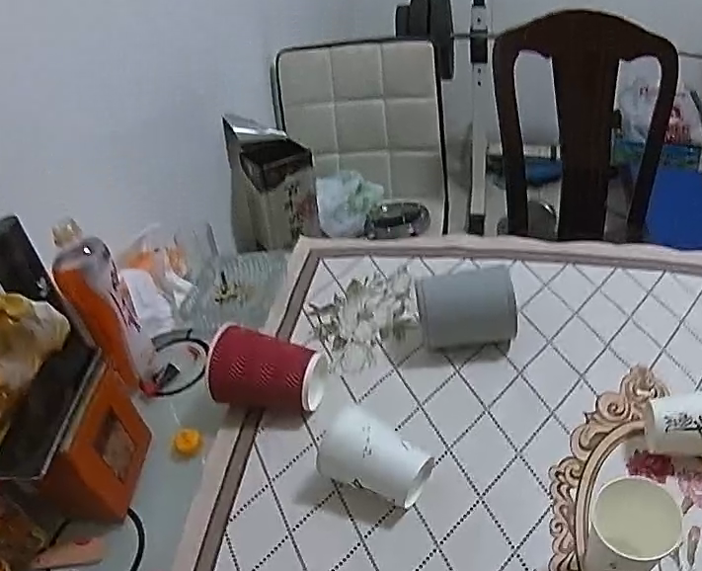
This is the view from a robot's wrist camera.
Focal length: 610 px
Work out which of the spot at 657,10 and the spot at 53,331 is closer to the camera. the spot at 53,331
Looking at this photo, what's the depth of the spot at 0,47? 62.6 cm
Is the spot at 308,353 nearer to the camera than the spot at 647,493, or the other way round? the spot at 647,493
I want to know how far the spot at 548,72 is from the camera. 231.8 cm
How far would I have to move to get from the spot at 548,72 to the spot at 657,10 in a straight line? 53.5 cm
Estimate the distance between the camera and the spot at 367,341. 71.1 cm
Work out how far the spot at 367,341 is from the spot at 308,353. 11.2 cm
